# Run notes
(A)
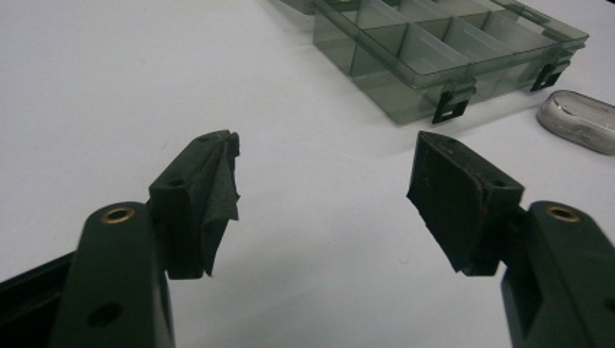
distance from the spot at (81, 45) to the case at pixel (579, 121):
14.8 inches
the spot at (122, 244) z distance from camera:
2.5 inches
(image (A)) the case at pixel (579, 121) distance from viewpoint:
8.8 inches
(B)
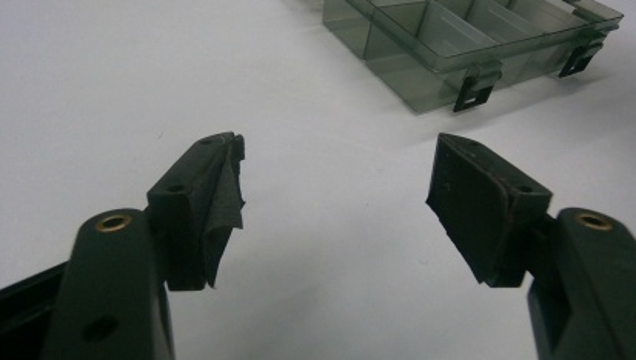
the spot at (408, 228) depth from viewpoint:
6.3 inches
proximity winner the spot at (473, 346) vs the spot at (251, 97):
the spot at (473, 346)
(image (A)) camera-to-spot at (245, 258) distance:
5.7 inches
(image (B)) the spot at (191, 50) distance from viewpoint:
9.0 inches
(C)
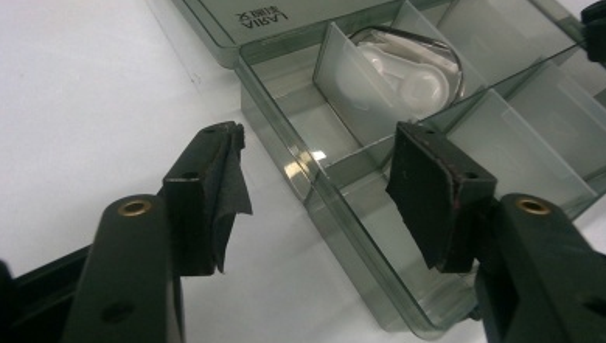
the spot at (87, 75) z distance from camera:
6.7 inches
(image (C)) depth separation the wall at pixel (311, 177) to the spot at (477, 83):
1.4 inches
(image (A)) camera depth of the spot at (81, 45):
9.5 inches
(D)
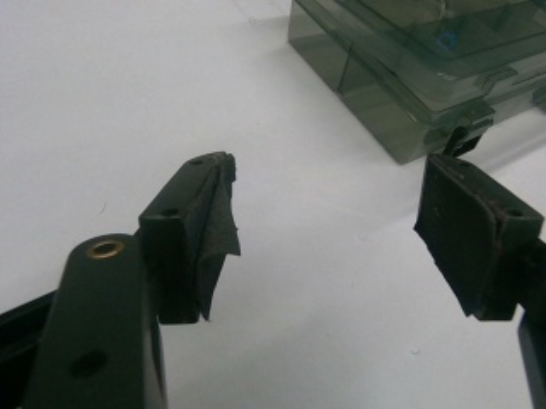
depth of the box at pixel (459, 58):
6.6 inches
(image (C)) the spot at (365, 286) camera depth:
5.3 inches
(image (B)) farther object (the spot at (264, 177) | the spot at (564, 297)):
the spot at (264, 177)
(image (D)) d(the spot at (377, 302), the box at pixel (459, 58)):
4.7 inches
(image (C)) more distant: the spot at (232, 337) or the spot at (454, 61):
the spot at (454, 61)
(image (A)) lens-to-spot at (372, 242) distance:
6.2 inches
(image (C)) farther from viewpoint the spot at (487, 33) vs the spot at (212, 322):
the spot at (487, 33)
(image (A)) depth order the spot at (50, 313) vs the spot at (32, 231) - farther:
the spot at (32, 231)
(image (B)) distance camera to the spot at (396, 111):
8.4 inches
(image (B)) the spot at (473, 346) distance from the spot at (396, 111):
5.5 inches
